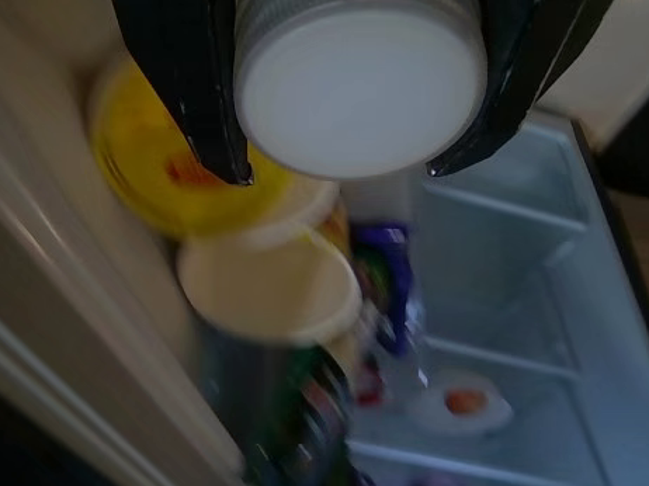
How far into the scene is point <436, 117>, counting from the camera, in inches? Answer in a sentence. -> Looking through the camera, point <436, 117> is about 3.2 inches away.
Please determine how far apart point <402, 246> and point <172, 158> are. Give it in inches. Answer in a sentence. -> A straight line from point <402, 246> to point <172, 158> would be 8.8 inches long.
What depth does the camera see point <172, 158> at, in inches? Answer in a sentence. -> The range from the camera to point <172, 158> is 9.9 inches.
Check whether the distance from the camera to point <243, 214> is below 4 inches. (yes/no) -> No
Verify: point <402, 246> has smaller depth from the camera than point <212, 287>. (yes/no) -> No
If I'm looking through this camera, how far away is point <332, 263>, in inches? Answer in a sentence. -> From the viewpoint of this photo, point <332, 263> is 12.7 inches away.
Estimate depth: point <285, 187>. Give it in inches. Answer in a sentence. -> The distance between the lens and point <285, 187> is 10.7 inches.
